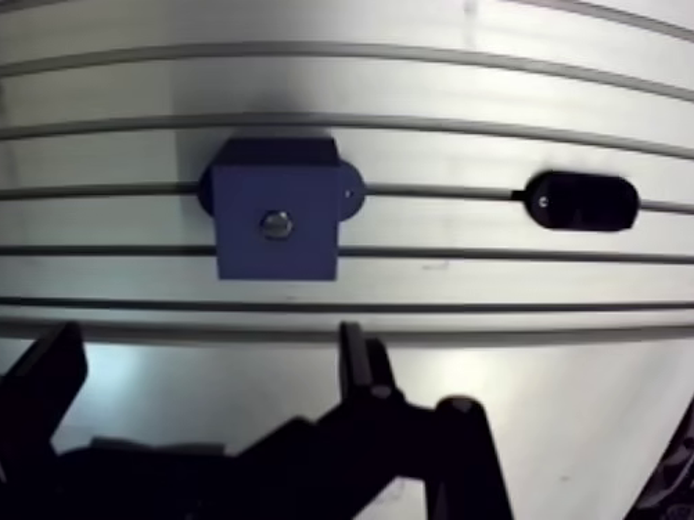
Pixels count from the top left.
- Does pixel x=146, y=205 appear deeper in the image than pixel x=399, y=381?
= no
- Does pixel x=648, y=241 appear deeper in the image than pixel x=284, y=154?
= yes
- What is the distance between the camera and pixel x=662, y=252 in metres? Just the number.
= 0.424
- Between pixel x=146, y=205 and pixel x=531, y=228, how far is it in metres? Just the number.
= 0.297
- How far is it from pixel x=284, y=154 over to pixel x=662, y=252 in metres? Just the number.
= 0.348
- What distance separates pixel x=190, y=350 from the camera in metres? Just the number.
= 0.420
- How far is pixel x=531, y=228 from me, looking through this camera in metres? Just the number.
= 0.404
